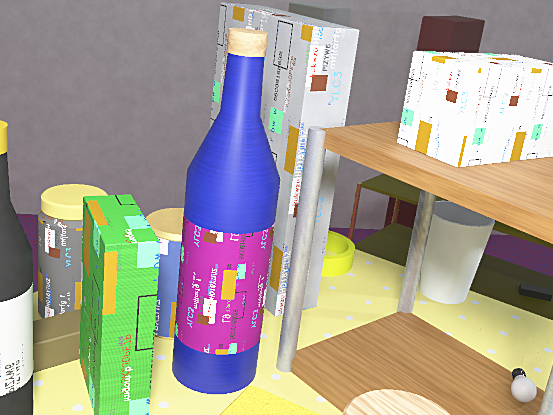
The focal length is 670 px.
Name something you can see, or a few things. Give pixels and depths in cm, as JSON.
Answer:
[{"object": "bottle", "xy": [227, 233], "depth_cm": 52.2}, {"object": "box", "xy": [117, 309], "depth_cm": 48.5}, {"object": "cup", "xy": [453, 251], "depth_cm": 74.8}]

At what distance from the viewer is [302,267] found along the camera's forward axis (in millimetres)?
579

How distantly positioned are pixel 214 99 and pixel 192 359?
0.321 metres

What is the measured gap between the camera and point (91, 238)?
1.682 ft

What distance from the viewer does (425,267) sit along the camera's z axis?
2.567 feet

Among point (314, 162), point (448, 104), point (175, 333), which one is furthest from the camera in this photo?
point (175, 333)

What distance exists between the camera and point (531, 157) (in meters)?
0.530

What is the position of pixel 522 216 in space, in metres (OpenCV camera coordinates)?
(0.154, 0.006, 0.414)

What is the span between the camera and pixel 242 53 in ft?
1.624

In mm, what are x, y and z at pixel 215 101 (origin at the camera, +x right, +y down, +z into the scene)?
(-70, -122, 765)

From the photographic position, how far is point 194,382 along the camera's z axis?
57.4cm

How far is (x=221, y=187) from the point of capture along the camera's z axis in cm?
50.9

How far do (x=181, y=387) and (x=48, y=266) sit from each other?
167mm

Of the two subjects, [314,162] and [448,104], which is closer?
[448,104]

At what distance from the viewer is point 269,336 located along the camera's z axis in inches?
26.40

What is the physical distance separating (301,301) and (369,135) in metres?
0.160

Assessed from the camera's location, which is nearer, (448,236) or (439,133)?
(439,133)

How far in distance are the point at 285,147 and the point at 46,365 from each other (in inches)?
11.52
